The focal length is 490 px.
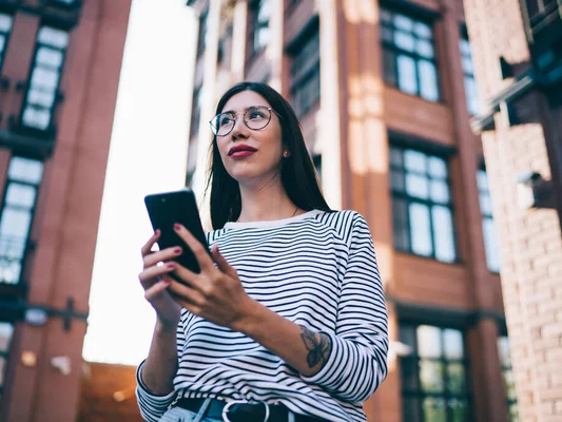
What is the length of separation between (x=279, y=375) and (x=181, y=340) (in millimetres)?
462

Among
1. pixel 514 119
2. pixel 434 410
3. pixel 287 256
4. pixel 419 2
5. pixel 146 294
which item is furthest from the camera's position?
pixel 419 2

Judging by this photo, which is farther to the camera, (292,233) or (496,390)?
(496,390)

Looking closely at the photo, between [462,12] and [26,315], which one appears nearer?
[26,315]

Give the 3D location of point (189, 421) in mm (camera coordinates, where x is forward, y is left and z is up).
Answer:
(1208, 227, -520)

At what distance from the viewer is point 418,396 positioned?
32.5 ft

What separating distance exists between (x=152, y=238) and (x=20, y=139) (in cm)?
1261

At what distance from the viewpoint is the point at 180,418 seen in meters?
1.25

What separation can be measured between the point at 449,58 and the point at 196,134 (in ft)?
33.6

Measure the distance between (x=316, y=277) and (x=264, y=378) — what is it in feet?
1.09

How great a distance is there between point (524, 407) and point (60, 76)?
13.2 m

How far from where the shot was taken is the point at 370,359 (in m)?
1.27

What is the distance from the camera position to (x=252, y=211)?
1778mm

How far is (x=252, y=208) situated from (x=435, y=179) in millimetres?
11086

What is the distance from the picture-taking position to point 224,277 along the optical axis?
1.04 metres

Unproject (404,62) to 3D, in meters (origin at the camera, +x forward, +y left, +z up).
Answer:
(12.79, -3.22, 3.87)

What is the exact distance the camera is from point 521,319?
199 inches

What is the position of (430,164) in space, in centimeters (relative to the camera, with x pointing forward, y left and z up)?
(1220, -373, 117)

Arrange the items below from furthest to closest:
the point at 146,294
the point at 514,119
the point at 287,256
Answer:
the point at 514,119
the point at 287,256
the point at 146,294

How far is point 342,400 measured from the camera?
4.22 feet

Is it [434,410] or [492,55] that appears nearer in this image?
[492,55]

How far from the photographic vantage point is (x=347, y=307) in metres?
1.39

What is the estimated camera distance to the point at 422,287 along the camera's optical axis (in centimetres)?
1067
